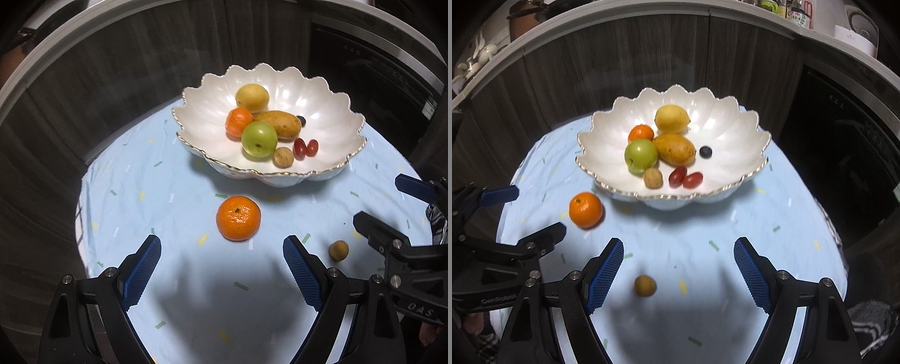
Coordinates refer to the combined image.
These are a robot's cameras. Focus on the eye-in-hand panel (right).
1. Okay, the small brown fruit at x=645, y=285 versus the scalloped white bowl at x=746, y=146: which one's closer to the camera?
The nearer one is the small brown fruit.
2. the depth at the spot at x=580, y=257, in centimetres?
I'd say 18.1cm.
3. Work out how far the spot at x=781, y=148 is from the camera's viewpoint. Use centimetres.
Estimated at 72.5cm.
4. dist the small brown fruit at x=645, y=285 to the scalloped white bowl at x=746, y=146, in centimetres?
That's roughly 24.0cm.
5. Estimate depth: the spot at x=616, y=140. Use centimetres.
It's roughly 28.7cm from the lens.
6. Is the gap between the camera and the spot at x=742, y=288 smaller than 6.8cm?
no
